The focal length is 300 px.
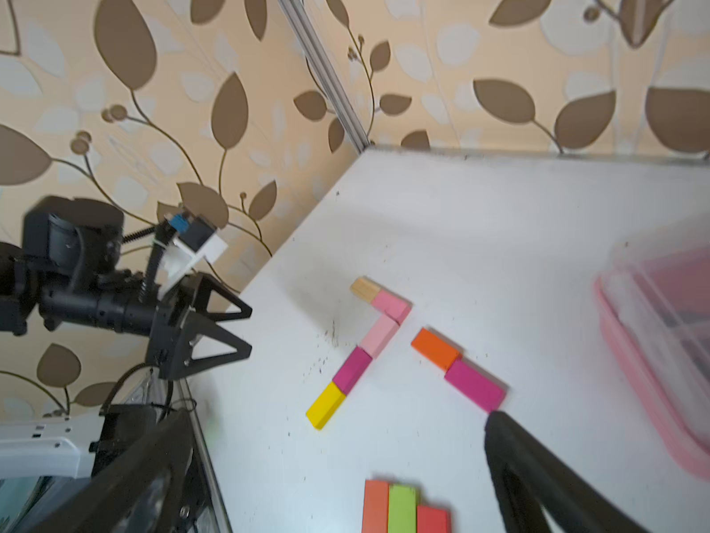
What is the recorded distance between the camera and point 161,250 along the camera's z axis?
308 millimetres

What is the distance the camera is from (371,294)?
50.3 centimetres

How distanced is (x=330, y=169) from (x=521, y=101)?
505mm

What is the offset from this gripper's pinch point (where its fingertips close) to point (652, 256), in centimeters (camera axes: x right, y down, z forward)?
(22.6, -5.6, 14.2)

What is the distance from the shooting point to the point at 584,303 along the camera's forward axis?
0.36m

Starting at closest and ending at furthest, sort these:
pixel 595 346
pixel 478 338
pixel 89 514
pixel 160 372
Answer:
pixel 89 514
pixel 160 372
pixel 595 346
pixel 478 338

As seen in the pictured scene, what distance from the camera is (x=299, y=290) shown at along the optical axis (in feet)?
2.04

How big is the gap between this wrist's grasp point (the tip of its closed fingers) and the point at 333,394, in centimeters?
35.7

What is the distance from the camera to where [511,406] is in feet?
1.10

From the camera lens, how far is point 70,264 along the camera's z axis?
27.3cm

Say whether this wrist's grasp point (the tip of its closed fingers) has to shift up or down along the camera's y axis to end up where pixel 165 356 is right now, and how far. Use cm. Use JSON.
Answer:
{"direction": "down", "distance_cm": 3.8}

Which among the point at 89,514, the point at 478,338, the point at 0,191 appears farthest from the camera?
the point at 0,191

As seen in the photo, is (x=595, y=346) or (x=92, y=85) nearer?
(x=595, y=346)

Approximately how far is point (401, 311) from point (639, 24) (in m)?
0.42

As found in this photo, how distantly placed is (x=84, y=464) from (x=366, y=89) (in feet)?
2.74

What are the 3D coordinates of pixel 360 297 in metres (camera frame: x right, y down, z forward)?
(0.008, 0.050, 0.519)

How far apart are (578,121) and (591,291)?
0.26m

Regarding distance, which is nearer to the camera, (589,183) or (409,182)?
(589,183)

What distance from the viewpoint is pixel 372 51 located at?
62.4 centimetres

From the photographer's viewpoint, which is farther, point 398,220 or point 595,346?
point 398,220

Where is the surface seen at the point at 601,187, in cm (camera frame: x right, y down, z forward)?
(33.7, -10.2, 43.5)

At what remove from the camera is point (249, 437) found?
0.47 m

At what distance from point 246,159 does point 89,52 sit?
1.058ft

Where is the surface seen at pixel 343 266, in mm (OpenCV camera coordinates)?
(-25, 0, 595)

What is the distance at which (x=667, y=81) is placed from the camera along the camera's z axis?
0.38 metres

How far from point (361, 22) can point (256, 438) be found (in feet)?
2.43

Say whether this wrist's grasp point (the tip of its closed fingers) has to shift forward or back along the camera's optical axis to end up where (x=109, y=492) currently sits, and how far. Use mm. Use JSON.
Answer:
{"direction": "back", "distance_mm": 33}
